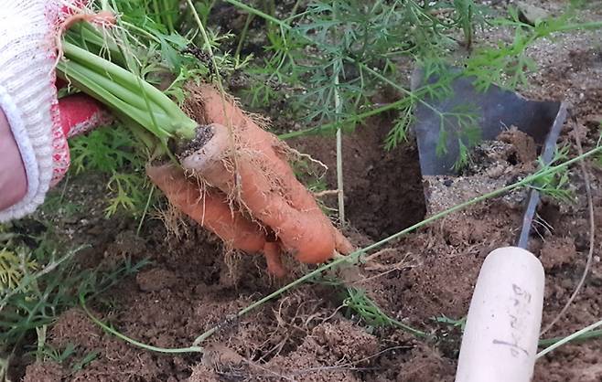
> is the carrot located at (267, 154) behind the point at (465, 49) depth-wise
No
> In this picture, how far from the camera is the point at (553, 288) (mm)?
I'd estimate 566 mm.
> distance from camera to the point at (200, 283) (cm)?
That's 61 cm.
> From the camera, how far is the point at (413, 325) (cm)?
I'd say 57 cm.
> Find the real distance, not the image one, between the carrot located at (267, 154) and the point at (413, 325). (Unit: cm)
12 cm
